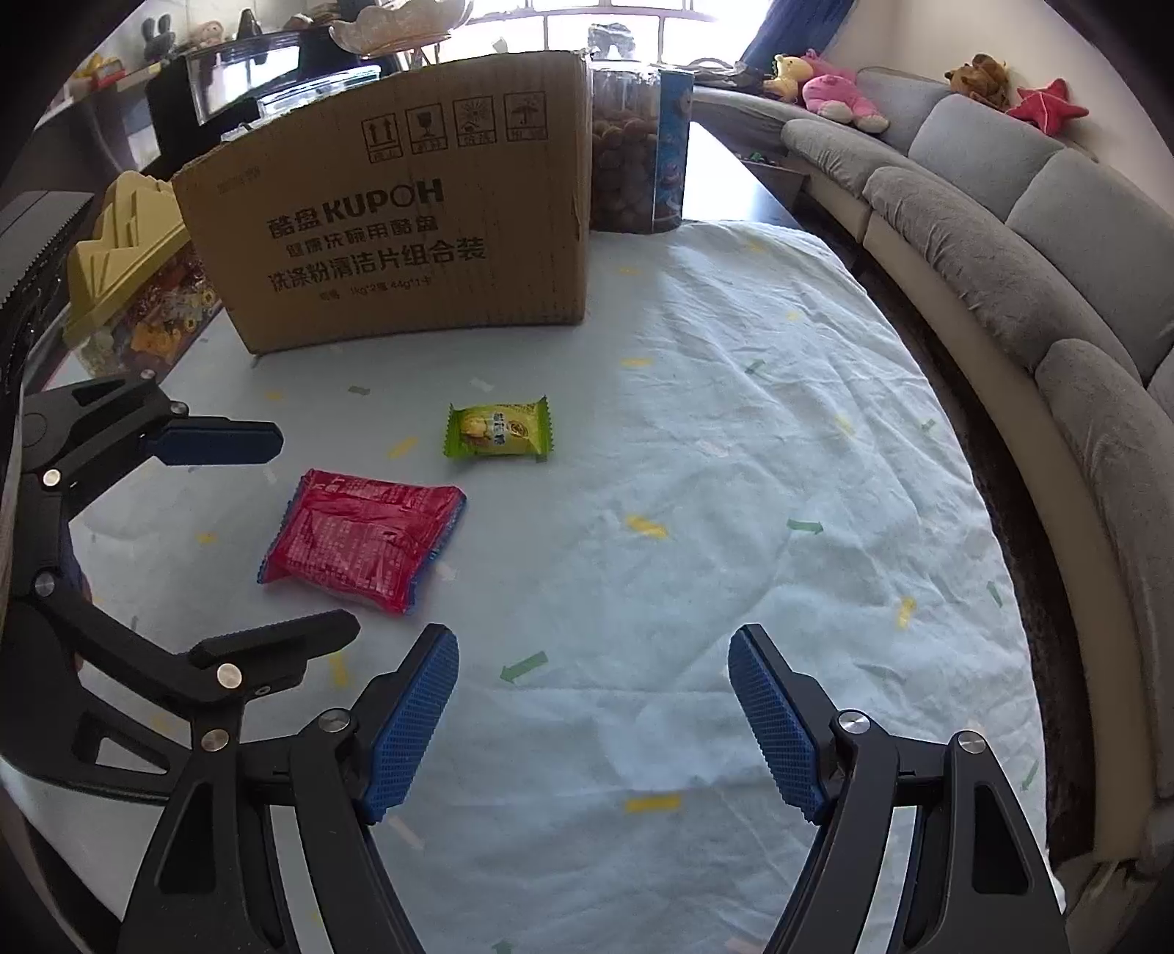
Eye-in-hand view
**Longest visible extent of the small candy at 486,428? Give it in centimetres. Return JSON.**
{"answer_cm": 4.2}

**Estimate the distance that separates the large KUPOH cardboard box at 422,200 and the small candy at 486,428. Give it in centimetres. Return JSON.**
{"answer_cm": 11.5}

